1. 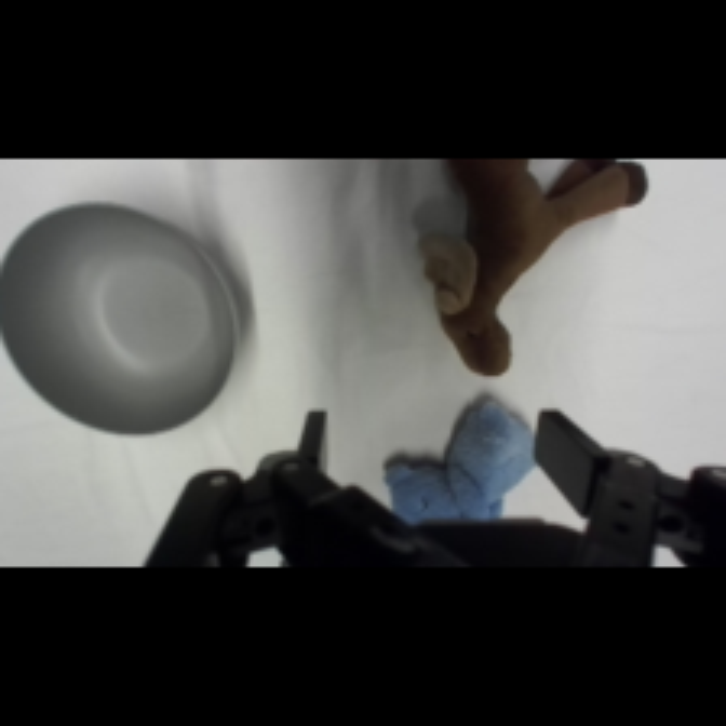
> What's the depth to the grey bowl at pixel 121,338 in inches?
13.7in from the camera.
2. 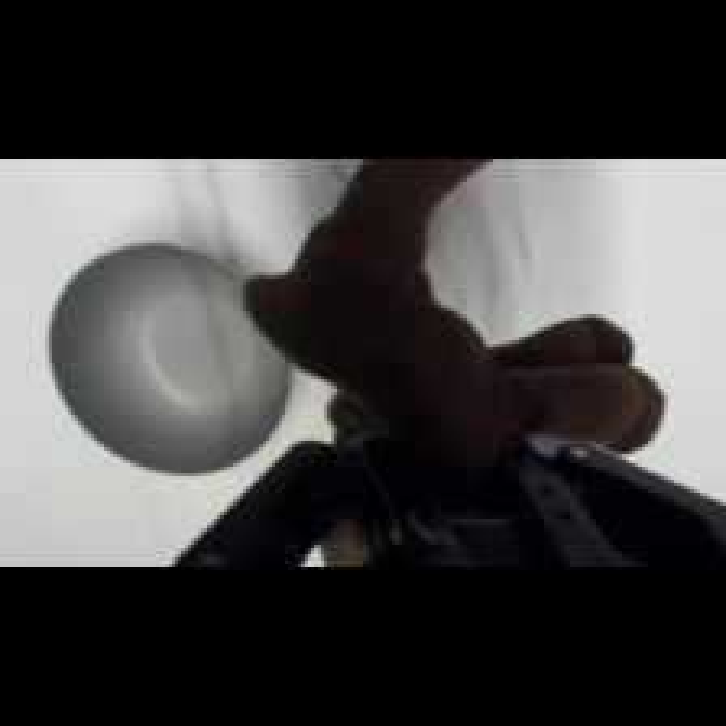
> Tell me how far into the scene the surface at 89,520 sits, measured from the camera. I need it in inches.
Approximately 15.4in.
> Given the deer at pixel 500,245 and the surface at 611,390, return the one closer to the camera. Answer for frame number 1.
The closer one is the deer at pixel 500,245.
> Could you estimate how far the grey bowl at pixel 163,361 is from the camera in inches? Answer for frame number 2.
About 13.4in.
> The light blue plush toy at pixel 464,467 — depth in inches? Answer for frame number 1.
13.8in, roughly.
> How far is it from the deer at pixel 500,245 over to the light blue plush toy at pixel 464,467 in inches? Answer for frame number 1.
Just about 7.6in.
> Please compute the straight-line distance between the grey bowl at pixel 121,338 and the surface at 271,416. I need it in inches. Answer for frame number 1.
That's roughly 5.8in.
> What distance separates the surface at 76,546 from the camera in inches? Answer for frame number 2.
The depth is 15.7in.
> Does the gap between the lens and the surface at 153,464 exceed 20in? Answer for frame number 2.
No.
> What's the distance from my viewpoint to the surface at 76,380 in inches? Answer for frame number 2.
11.6in, roughly.
